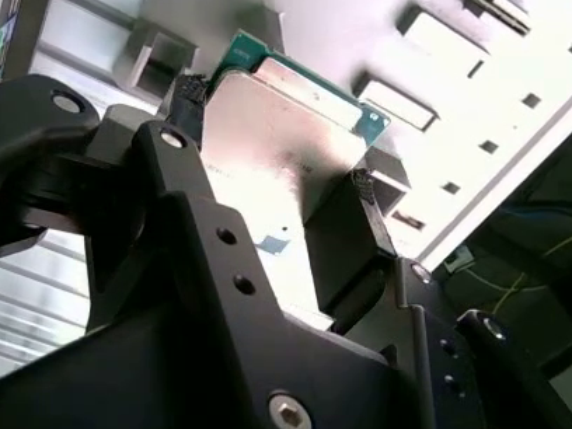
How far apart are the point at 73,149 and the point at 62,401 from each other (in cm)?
5.6

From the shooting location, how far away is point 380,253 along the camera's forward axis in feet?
0.452

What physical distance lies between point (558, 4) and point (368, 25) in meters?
0.114

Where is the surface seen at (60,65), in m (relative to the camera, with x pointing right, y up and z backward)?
(-0.145, 0.097, -0.353)

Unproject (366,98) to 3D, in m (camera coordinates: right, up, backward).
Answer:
(0.051, 0.073, -0.369)

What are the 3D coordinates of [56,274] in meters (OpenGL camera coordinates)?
(-0.195, -0.050, -0.453)

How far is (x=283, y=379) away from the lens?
0.071 meters

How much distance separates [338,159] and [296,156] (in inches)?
0.46

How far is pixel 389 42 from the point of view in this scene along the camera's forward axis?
0.360 meters

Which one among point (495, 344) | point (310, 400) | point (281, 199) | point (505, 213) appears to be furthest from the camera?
point (505, 213)

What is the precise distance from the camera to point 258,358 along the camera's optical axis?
72 millimetres

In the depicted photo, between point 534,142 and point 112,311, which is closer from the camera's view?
point 112,311

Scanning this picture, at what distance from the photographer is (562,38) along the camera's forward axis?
37.4 centimetres

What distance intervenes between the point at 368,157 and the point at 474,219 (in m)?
0.126

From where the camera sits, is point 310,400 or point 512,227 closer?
point 310,400

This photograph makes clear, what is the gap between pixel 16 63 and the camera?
33.3 centimetres

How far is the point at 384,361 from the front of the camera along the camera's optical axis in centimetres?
10.4

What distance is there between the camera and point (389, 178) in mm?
373

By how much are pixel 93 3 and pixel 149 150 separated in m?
0.271

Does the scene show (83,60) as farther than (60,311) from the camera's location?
No

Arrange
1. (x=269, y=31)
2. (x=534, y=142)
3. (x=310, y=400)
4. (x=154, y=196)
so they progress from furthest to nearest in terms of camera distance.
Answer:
(x=534, y=142) > (x=269, y=31) > (x=154, y=196) > (x=310, y=400)

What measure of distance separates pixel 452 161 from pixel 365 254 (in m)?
0.302

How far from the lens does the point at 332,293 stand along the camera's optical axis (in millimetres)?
144
